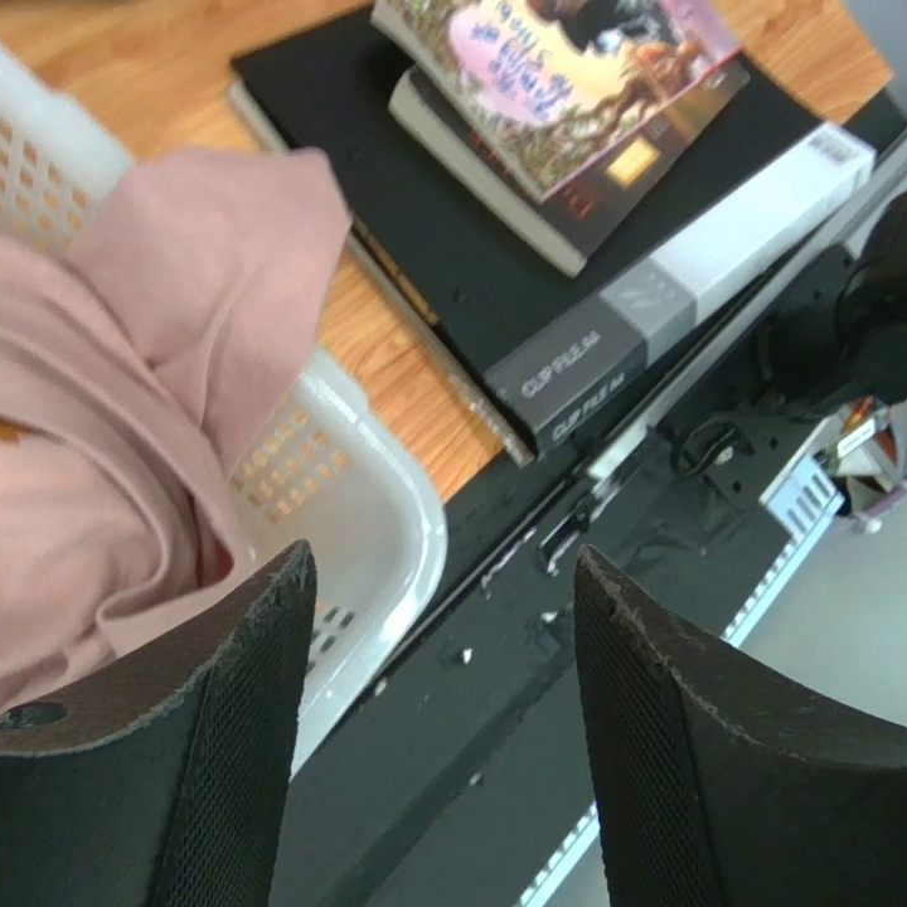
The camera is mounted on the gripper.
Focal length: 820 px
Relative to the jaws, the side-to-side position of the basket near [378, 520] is 2.4 centimetres to the left.
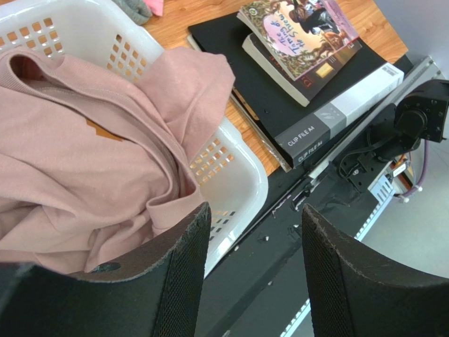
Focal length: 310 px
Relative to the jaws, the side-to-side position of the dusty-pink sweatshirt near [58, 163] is 14.8 centimetres to the left.
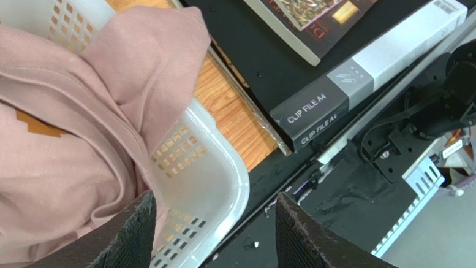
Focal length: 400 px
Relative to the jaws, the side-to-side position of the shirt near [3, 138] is 13.3 centimetres to the left.
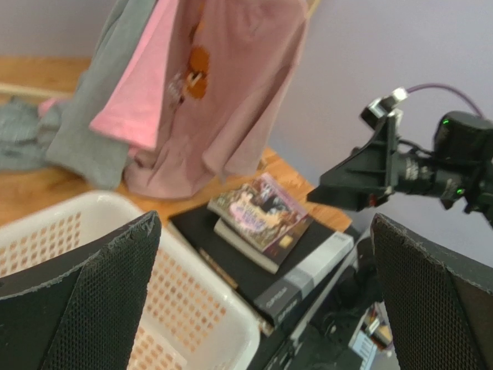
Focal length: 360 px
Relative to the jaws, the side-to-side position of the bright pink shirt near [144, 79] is 15.2 centimetres to the left.
